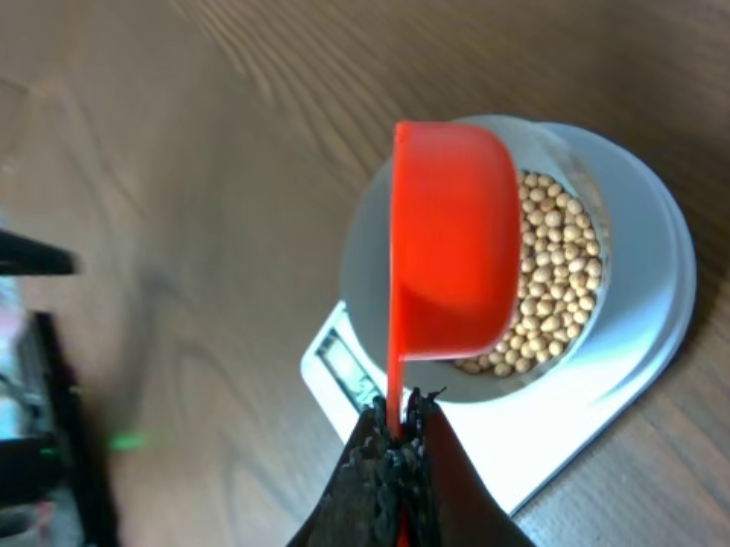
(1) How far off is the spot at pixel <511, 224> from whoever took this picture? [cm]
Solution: 10.9 cm.
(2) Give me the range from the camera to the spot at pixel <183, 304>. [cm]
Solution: 45.2 cm.
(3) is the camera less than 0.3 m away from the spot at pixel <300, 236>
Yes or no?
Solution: No.
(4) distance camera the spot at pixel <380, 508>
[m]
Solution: 0.066 m.
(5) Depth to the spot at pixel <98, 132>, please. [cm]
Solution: 62.9 cm.
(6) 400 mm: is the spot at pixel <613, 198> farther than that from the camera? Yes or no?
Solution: No.
